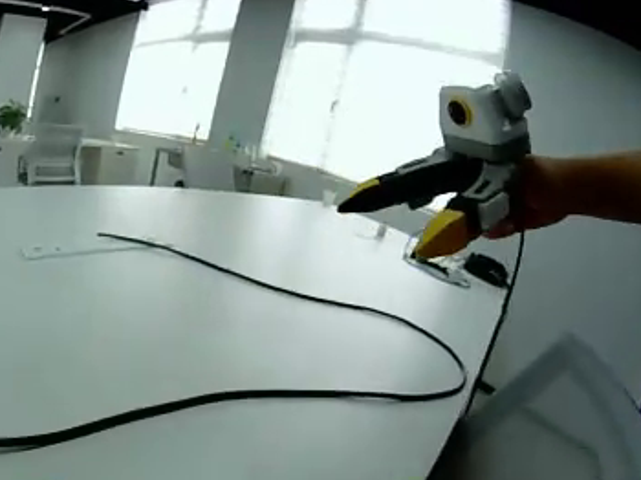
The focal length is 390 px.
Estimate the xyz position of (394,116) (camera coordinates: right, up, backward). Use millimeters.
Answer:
(573, 912, -2732)

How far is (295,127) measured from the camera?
3.17 meters

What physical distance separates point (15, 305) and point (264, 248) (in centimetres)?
60.0

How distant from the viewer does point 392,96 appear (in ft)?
8.95

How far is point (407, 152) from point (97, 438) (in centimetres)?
270.9

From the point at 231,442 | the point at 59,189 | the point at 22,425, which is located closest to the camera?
the point at 22,425

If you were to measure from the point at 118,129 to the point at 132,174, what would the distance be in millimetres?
1349

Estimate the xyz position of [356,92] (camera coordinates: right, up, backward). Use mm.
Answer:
(324, 1150, -2882)

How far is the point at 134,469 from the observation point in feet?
0.67

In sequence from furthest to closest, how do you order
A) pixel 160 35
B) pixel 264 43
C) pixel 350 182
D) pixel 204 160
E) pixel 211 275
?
pixel 160 35 → pixel 264 43 → pixel 350 182 → pixel 204 160 → pixel 211 275

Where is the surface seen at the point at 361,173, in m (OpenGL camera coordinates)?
(0.319, 0.503, -2.882)

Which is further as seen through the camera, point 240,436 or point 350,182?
point 350,182

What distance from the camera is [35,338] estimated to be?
29.9cm

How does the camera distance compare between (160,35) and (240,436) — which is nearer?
(240,436)

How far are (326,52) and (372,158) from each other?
1023mm

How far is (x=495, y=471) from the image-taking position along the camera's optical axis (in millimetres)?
303

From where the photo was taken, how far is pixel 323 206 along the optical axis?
2220 mm

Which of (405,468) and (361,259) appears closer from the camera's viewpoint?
(405,468)

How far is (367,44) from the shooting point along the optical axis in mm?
2817

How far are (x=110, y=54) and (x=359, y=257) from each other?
5.44 m

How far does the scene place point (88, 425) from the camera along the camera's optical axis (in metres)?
0.22

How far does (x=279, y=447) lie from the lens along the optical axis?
28.0cm

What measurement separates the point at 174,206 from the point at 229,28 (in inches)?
128.31
